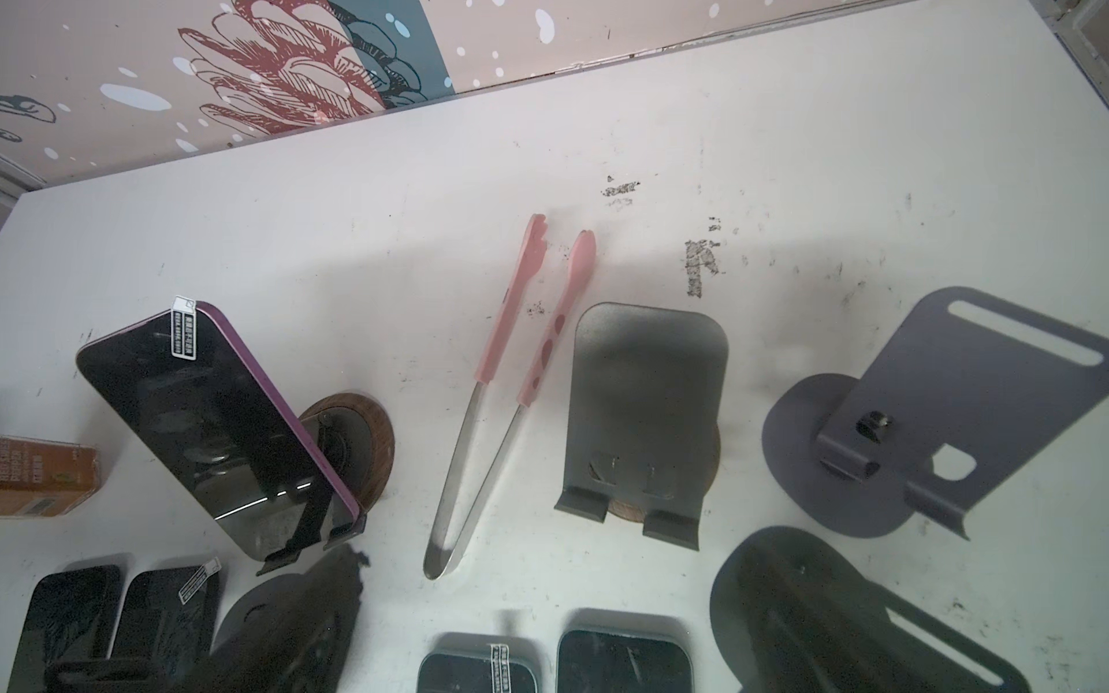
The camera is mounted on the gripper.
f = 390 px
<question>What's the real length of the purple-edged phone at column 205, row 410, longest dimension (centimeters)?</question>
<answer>Roughly 14.4cm.</answer>
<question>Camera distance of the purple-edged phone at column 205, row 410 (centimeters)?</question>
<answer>The purple-edged phone at column 205, row 410 sits about 20.1cm away.</answer>
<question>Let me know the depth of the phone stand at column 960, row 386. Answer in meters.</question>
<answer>Approximately 0.149m.</answer>
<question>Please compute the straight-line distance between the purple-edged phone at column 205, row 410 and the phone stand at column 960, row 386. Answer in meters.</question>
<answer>Best guess: 0.341m.</answer>
